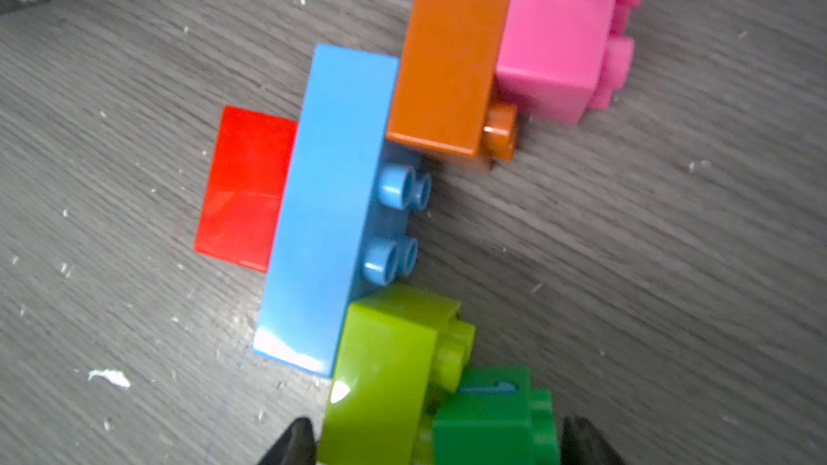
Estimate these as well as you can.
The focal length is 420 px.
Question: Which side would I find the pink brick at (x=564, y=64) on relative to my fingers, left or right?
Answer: The pink brick at (x=564, y=64) is positioned to the gripper's right.

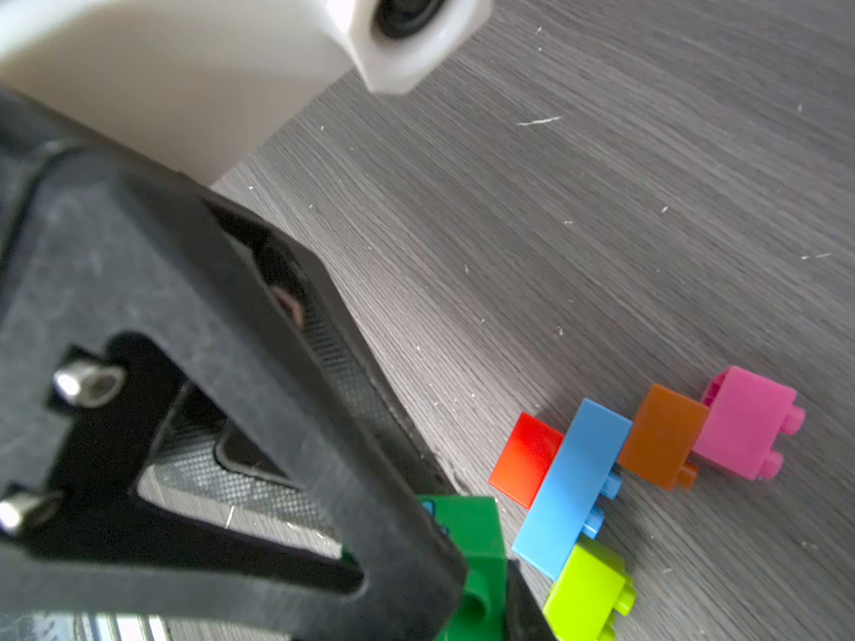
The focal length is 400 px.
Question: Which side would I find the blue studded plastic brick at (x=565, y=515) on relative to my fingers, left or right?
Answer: The blue studded plastic brick at (x=565, y=515) is positioned to the gripper's right.

